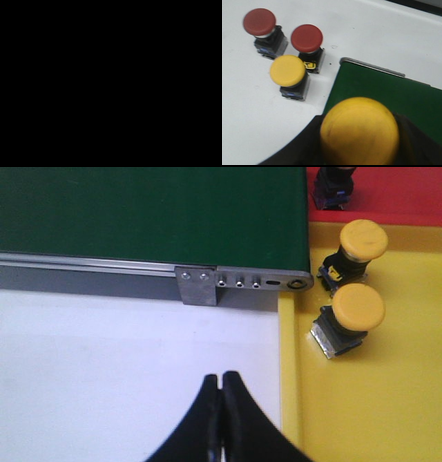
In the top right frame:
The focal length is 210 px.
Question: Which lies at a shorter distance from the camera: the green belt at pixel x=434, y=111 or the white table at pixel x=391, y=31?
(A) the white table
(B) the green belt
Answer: (B) the green belt

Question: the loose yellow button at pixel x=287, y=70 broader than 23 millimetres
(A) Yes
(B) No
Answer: (A) Yes

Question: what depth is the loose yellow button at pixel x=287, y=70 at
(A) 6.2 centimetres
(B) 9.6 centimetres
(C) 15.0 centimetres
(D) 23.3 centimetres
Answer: (D) 23.3 centimetres

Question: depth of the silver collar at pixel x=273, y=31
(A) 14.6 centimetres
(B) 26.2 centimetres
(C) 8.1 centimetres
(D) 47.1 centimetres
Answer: (B) 26.2 centimetres

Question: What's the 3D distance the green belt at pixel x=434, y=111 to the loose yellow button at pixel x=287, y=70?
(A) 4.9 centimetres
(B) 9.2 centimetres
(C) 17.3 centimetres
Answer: (C) 17.3 centimetres

